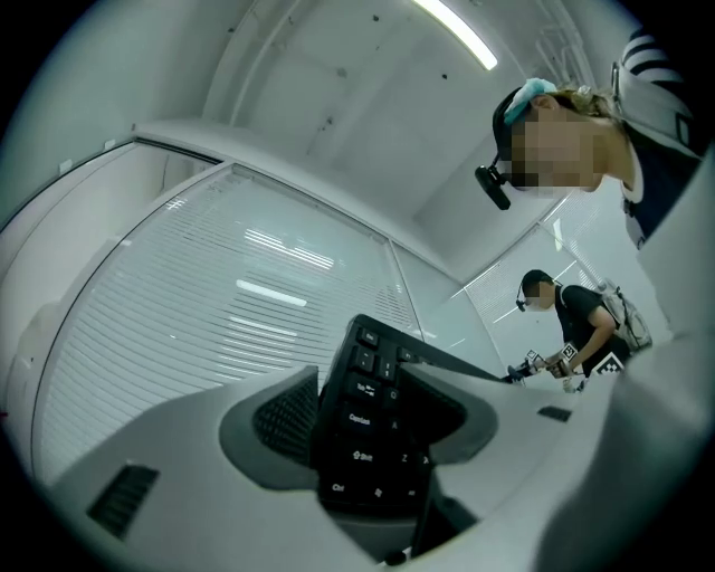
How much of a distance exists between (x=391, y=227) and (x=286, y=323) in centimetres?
128.8

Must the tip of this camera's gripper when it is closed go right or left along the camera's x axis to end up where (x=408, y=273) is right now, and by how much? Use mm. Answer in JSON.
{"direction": "right", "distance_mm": 333}

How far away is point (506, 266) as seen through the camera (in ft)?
4.994

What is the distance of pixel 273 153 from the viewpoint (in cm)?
111.3

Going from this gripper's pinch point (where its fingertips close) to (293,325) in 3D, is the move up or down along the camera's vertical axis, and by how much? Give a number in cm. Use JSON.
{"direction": "down", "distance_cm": 6.7}

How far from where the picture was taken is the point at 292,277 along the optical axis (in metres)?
0.582

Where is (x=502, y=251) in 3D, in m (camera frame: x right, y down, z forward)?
(1.637, -0.380, 1.574)

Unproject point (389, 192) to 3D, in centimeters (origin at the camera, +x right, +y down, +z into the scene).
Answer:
(42.5, -131.6, 220.1)

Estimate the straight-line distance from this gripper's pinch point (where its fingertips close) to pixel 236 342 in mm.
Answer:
400

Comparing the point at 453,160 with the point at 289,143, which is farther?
the point at 453,160

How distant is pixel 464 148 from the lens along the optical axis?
1.757 metres

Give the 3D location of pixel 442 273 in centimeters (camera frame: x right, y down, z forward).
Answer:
(89.3, -12.7, 169.0)

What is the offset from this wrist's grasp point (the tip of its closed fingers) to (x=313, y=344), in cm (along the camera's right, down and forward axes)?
(-14.4, 12.3, 36.2)

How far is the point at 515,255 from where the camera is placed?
1.463 m

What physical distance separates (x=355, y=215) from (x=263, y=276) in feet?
2.842

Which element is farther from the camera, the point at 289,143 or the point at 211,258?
the point at 289,143

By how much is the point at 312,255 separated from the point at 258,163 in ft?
2.649

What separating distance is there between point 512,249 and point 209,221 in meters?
2.520

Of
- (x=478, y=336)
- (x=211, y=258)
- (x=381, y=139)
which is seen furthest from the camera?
(x=381, y=139)

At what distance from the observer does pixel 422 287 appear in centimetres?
114.5

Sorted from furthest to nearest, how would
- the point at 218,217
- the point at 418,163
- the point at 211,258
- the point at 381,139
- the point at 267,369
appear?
1. the point at 418,163
2. the point at 381,139
3. the point at 218,217
4. the point at 211,258
5. the point at 267,369

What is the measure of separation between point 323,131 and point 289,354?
2.245 m

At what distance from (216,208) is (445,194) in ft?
8.967

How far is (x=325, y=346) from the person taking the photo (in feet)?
1.607

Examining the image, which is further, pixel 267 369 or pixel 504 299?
pixel 504 299

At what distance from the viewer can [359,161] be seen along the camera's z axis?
1.832 meters

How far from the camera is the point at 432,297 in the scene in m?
1.141
